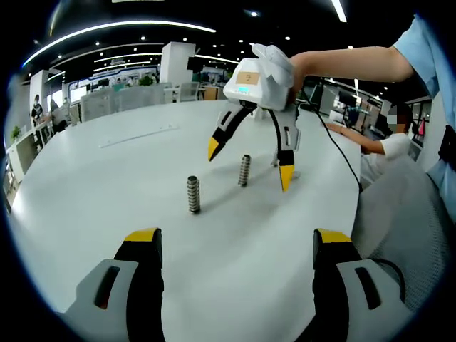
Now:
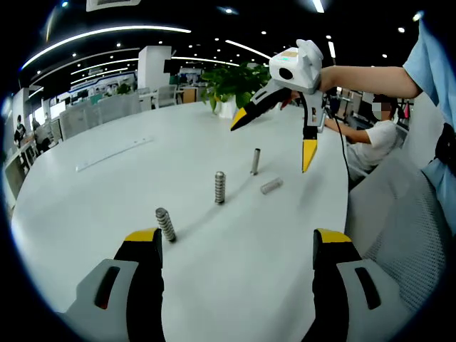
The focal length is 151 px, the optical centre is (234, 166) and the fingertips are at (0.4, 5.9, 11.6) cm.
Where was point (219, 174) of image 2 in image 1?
[246, 158]
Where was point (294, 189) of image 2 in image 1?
[308, 186]
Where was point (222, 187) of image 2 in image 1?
[247, 170]
